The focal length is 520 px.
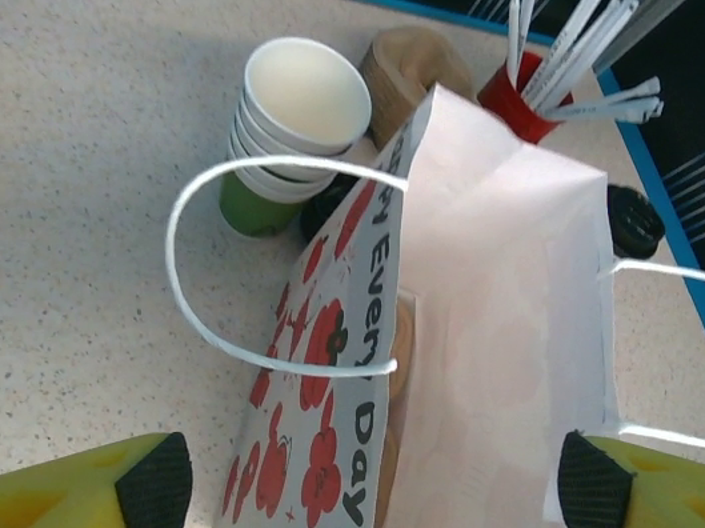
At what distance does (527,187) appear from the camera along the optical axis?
0.292m

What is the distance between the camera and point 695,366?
651 millimetres

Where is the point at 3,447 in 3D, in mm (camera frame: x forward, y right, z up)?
(345, -231, -121)

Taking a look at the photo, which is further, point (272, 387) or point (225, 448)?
point (225, 448)

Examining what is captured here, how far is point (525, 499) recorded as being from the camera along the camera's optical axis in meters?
0.255

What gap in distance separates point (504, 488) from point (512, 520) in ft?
0.057

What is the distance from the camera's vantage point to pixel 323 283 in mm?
298

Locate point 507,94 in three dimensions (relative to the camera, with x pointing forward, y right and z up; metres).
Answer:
(0.554, 0.166, 0.183)

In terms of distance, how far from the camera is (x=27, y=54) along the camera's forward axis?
1.525ft

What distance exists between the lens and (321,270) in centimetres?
31.6

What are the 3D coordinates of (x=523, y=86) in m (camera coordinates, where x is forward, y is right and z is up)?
(0.602, 0.200, 0.208)

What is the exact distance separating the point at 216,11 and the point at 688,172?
2.321 feet

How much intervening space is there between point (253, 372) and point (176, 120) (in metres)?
0.251

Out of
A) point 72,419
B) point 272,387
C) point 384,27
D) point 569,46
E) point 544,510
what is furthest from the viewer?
point 384,27

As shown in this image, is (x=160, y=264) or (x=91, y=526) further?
(x=160, y=264)

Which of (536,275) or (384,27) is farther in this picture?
(384,27)

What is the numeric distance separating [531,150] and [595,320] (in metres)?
0.092

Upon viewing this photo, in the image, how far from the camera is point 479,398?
32.3cm

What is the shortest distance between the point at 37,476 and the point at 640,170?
0.890 m

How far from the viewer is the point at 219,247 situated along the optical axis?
0.462m

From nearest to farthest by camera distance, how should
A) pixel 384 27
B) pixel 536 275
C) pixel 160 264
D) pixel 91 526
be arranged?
1. pixel 91 526
2. pixel 536 275
3. pixel 160 264
4. pixel 384 27

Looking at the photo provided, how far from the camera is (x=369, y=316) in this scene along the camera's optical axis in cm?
20.6

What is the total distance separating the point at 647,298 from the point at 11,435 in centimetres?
69.8
